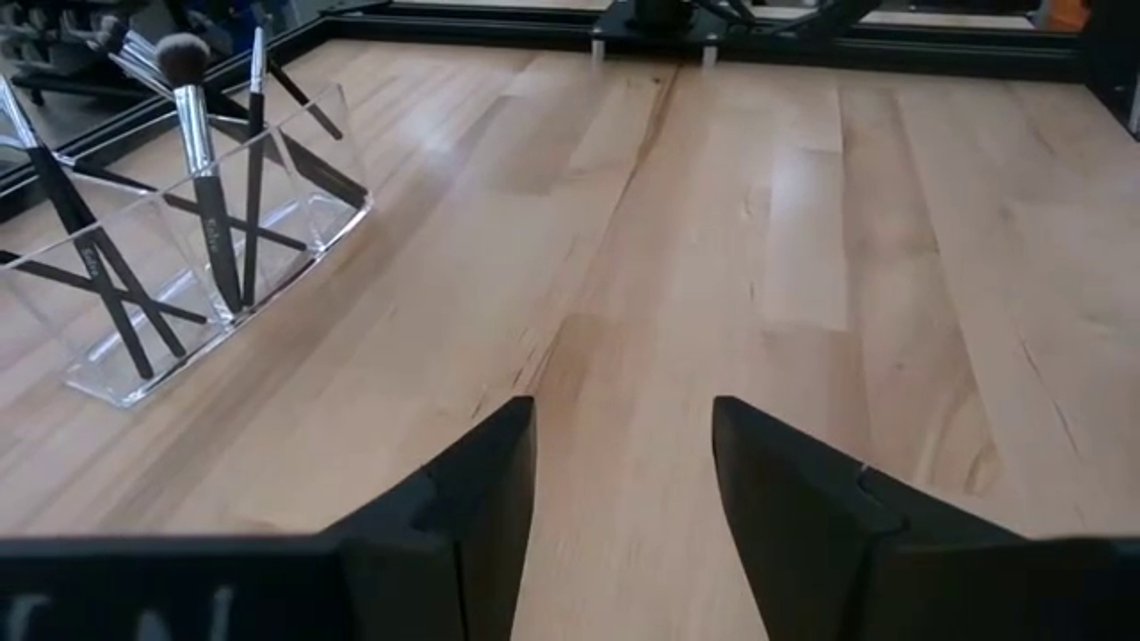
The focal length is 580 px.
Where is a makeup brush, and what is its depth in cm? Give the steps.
Position in the image: (180, 52)
Opposite edges: (180, 33), (210, 265)
Apparent size = √((210 − 180)² + (265 − 33)²) = 234 px
Physical size ≈ 11.8 cm
Distance = focal length × physical size / apparent size = 580 × 11.8 / 234 = 29.2 cm
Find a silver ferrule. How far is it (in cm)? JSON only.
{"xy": [187, 95], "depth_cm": 28.3}
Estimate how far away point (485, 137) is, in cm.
43.7
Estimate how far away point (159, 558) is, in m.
0.035
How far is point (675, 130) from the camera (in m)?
0.435
